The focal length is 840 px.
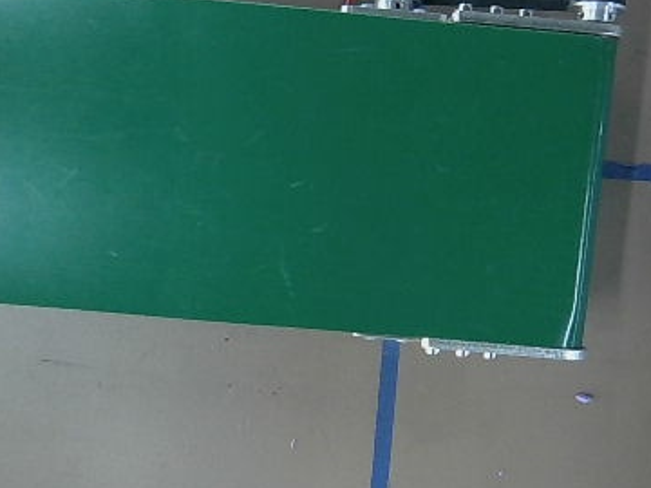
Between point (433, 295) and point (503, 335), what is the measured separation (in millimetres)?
39

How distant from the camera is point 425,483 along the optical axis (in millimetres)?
480

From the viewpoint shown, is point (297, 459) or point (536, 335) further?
point (297, 459)

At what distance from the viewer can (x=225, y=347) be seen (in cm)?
47.4

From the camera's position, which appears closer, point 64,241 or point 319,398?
point 64,241

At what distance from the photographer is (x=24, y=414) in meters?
0.481

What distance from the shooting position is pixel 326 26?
1.272 ft

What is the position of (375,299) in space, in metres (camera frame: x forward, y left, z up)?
(0.397, -0.024, -0.026)

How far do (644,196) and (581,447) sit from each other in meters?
0.149

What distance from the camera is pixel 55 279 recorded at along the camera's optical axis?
40.1 cm

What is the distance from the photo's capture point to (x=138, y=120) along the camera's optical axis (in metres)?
0.394

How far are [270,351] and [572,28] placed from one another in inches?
9.25

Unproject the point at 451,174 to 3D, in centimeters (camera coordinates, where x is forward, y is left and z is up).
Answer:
(39.2, -5.9, 3.3)

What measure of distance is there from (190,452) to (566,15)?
12.27 inches

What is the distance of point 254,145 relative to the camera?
394mm

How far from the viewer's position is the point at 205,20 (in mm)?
389

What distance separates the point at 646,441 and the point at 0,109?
388 millimetres

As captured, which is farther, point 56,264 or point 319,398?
point 319,398

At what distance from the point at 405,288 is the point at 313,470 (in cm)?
14.5

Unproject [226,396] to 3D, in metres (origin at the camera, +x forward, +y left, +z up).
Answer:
(0.477, 0.056, -0.087)

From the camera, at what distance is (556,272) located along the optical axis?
395 millimetres
